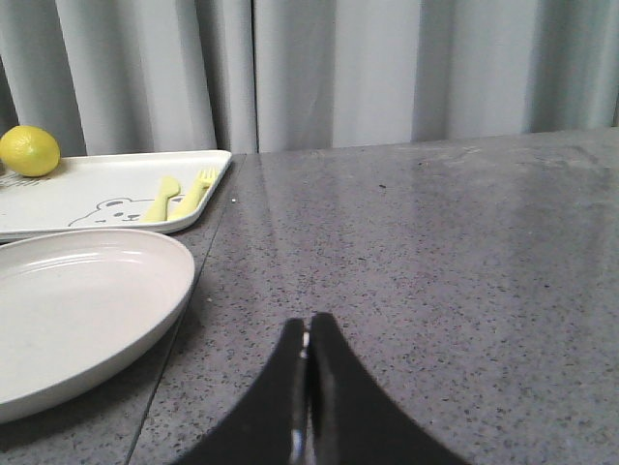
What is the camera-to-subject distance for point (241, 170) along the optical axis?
63.0 cm

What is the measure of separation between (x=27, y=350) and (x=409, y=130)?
1.888ft

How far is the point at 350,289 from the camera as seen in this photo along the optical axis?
330mm

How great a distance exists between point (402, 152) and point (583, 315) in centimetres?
40.8

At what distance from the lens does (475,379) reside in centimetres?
24.2

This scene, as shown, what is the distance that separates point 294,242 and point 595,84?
0.570m

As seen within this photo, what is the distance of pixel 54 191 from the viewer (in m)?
0.571

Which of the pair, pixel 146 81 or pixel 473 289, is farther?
pixel 146 81

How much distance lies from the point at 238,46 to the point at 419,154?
0.942 feet

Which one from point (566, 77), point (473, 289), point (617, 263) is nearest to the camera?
point (473, 289)

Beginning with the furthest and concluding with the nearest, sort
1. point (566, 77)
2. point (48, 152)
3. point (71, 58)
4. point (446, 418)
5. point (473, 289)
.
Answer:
point (566, 77)
point (71, 58)
point (48, 152)
point (473, 289)
point (446, 418)

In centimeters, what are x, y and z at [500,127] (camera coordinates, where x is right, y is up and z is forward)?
(29.4, 14.2, 72.7)

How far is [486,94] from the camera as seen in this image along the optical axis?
71.1cm

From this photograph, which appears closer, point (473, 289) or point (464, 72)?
point (473, 289)

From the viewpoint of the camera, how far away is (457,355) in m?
0.260

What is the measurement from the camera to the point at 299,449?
64 millimetres

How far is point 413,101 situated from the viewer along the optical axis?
0.697m

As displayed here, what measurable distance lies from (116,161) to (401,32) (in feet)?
1.421

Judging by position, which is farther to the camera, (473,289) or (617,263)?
(617,263)

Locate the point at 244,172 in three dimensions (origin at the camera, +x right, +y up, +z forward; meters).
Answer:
(-0.081, 0.062, 0.614)

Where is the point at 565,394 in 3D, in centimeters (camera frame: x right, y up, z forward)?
(12.3, -8.3, 22.9)

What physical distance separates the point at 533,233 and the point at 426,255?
0.099 m

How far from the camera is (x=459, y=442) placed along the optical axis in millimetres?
207
